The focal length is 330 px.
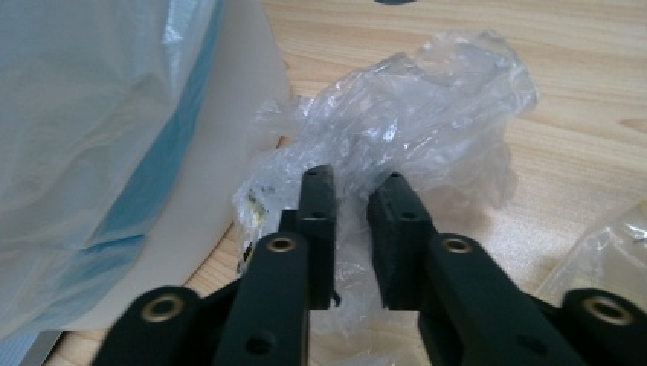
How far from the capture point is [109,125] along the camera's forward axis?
0.073 m

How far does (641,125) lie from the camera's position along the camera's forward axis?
0.143m

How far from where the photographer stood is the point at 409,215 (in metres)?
0.077

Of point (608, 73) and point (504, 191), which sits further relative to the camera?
point (608, 73)

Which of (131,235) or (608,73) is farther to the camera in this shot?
(608,73)

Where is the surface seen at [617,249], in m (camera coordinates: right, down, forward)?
(0.111, 0.025, 0.125)

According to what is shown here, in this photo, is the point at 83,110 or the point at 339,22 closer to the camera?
the point at 83,110

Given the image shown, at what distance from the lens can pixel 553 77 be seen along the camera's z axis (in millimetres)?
164

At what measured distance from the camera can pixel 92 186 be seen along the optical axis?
8.1 cm

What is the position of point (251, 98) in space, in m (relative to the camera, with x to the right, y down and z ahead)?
(-0.031, -0.036, 0.141)

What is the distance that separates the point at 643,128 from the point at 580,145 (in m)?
0.025

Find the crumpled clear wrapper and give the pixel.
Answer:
(412, 121)

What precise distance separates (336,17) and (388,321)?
19.1cm

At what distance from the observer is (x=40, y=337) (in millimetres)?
150

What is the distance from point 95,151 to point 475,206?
0.411ft

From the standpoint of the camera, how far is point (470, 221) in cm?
13.1

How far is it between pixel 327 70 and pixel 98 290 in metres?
0.158

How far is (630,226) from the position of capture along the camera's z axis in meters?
0.127
